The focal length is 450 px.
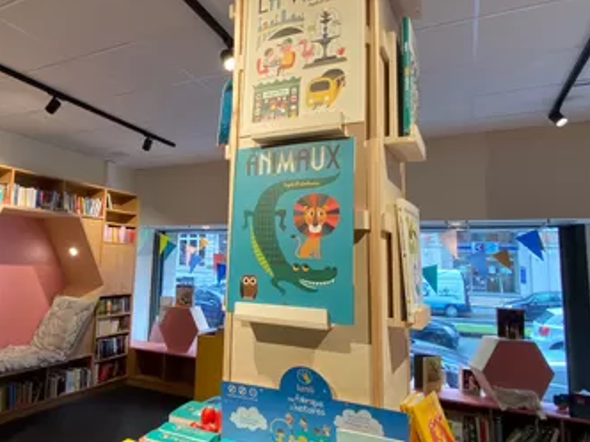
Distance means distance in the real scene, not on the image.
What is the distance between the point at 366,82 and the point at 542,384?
12.5 ft

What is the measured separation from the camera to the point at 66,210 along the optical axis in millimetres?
4616

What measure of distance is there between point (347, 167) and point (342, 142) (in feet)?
0.23

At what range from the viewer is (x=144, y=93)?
3465 millimetres

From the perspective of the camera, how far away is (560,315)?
4.69 metres

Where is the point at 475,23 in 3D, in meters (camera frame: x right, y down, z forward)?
(0.97, -1.10, 2.62)

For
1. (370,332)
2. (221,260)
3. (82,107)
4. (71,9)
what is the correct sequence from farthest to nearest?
(221,260)
(82,107)
(71,9)
(370,332)

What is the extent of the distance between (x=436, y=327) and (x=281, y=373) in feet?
13.5

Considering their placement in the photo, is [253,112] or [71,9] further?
[71,9]

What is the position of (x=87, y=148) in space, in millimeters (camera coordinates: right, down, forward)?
(-2532, -884, 5113)

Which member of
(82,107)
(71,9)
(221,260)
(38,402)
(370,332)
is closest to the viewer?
(370,332)

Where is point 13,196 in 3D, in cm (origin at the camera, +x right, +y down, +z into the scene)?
(-278, -24, 407)

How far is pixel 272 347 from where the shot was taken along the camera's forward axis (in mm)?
1251

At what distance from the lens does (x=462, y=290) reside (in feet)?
16.0

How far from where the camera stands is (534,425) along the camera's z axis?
3.97 metres

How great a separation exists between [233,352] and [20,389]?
4077 millimetres

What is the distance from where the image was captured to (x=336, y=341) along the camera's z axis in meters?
1.19

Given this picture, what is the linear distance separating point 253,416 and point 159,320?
4.93m

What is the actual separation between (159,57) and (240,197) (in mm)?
2065

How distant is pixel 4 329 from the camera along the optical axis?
447 centimetres

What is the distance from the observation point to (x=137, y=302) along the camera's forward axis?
6.18 m

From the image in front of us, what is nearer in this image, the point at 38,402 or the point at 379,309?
the point at 379,309

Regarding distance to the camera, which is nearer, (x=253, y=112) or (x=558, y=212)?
(x=253, y=112)
